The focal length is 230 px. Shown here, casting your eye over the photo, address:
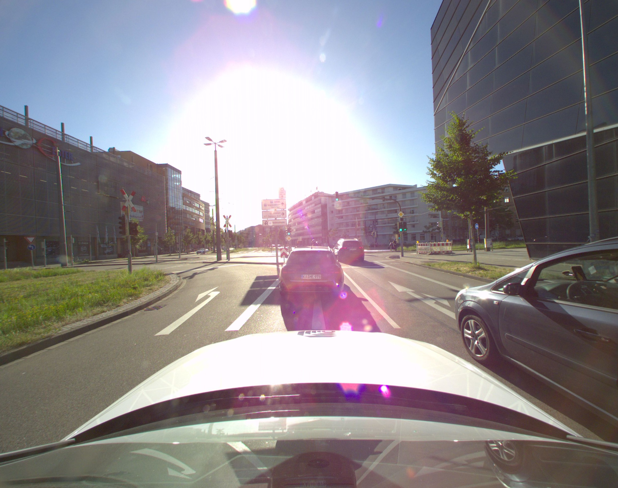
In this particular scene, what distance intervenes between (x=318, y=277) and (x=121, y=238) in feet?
230

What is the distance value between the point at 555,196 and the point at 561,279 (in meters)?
12.9

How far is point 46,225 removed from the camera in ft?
129

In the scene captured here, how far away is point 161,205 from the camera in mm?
69920

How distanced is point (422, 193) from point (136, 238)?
53.6m

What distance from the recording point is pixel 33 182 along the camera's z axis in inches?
1481

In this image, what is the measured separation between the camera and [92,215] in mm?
47389

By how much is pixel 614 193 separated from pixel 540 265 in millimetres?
12079

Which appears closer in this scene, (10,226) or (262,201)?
(262,201)

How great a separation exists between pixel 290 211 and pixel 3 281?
17.6 metres

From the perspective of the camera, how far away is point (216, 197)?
78.9ft

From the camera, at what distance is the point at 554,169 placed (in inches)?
447

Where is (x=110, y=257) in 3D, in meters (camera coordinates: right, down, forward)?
(-45.38, 3.28, 51.86)

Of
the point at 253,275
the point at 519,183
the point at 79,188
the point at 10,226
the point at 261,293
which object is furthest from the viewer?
the point at 79,188

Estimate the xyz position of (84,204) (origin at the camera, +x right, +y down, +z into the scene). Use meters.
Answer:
(-45.97, -7.53, 46.38)

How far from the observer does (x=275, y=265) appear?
53.6ft

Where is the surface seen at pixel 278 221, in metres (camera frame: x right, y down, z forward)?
(-2.84, -1.65, 18.72)

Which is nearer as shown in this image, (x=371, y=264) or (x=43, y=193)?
(x=371, y=264)

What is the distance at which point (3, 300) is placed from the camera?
22.4 ft

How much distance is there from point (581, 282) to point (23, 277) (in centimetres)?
2360

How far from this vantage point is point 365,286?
806 cm

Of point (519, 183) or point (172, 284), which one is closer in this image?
point (172, 284)

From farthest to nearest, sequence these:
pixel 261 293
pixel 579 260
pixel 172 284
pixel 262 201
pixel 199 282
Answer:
pixel 262 201
pixel 199 282
pixel 172 284
pixel 261 293
pixel 579 260
